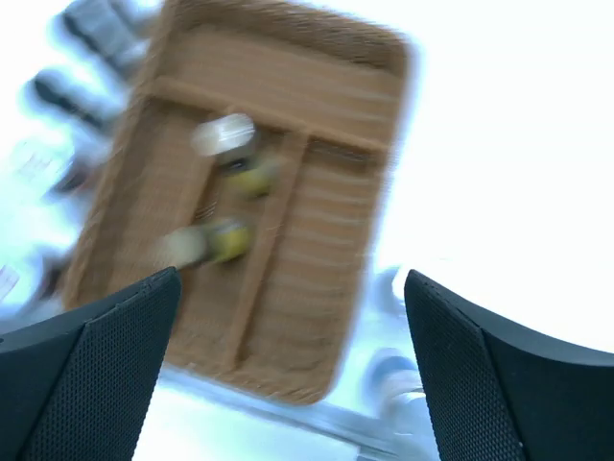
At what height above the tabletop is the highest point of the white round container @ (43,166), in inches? 3.7
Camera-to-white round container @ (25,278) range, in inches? 13.7
